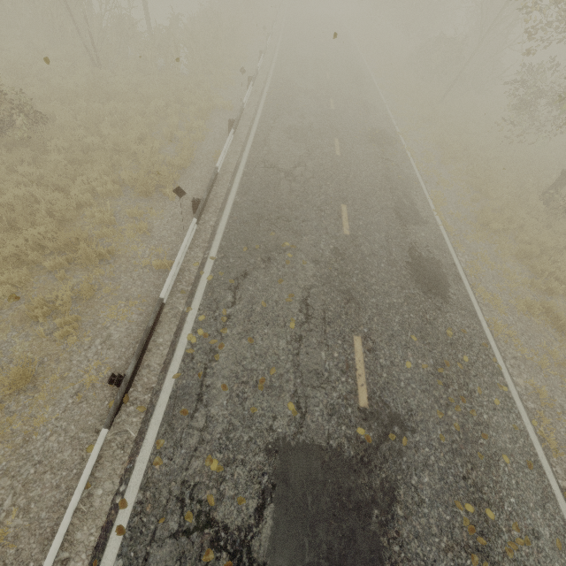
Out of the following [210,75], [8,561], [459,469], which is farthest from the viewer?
[210,75]

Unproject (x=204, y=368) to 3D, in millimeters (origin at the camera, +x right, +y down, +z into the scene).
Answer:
(-1483, 1617, 5363)

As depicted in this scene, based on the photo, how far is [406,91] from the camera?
20719 millimetres

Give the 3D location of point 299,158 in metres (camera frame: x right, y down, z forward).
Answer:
(0.63, -4.82, 10.97)

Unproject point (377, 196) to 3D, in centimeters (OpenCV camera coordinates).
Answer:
(340, -311, 1022)

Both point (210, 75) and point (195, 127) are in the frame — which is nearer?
point (195, 127)

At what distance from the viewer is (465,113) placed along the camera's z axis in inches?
722

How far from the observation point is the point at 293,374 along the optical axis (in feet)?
18.1

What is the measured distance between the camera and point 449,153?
1410 centimetres

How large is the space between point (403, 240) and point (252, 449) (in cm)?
728

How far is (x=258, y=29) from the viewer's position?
23891 millimetres

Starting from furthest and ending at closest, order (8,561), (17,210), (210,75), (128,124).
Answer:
(210,75), (128,124), (17,210), (8,561)

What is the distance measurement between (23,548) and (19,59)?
17.5 m

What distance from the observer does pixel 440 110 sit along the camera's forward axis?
18.2 m

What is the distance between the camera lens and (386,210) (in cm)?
979

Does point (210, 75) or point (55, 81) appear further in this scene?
point (210, 75)

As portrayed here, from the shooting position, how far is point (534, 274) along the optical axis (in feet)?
31.0

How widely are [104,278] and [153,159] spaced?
477 cm

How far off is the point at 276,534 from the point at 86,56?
20.8 m

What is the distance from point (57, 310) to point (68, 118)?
8.47 m

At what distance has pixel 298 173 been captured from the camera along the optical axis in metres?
10.3

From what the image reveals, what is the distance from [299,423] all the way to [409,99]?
22.7 meters

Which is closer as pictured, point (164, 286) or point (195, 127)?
point (164, 286)
